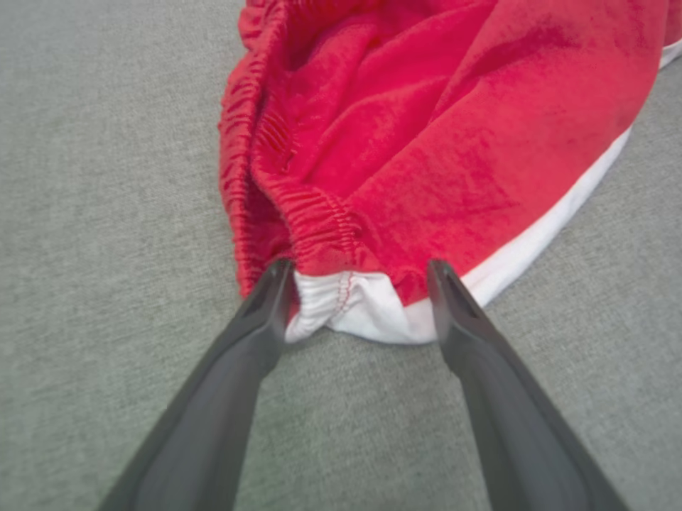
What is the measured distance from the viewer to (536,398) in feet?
0.200

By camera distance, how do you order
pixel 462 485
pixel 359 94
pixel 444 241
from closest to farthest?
pixel 462 485
pixel 444 241
pixel 359 94

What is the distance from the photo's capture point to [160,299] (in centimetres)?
11.6

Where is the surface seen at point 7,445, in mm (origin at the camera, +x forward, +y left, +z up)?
(100, 93, -53)

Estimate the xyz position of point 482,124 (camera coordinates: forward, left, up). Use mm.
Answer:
(116, -49, 46)

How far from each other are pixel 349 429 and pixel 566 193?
110 millimetres

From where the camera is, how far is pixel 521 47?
12.4 centimetres

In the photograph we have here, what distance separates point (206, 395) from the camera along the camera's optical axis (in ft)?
0.211

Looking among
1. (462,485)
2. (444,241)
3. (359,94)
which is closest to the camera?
(462,485)

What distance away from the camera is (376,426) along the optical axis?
9.9 cm

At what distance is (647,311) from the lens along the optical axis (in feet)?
0.361

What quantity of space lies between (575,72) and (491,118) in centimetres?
4.6

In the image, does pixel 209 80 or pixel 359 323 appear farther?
pixel 209 80

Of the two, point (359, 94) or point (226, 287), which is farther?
point (359, 94)

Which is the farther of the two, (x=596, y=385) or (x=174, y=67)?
(x=174, y=67)

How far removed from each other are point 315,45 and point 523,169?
102 millimetres

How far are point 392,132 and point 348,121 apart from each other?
0.018 metres

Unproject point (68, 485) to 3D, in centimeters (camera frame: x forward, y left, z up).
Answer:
(9.6, 7.3, -6.1)

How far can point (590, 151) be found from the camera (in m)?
0.123

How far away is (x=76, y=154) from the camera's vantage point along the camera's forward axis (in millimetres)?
142

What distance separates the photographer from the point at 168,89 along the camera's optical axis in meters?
0.157

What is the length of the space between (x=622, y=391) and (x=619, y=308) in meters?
0.028

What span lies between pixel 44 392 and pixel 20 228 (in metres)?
0.061
